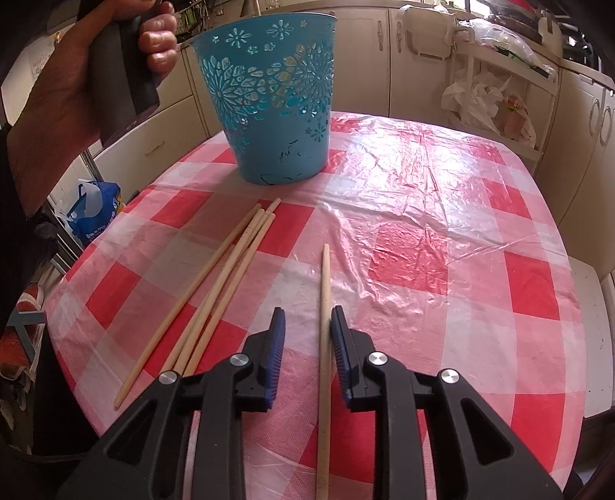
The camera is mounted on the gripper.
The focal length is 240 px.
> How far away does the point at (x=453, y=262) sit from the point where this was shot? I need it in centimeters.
14.5
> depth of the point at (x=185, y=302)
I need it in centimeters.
14.4
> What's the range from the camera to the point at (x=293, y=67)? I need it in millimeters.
133
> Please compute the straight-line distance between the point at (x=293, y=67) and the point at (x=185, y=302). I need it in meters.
0.186
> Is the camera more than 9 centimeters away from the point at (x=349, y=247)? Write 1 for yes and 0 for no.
1
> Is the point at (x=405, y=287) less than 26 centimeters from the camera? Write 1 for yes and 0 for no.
1
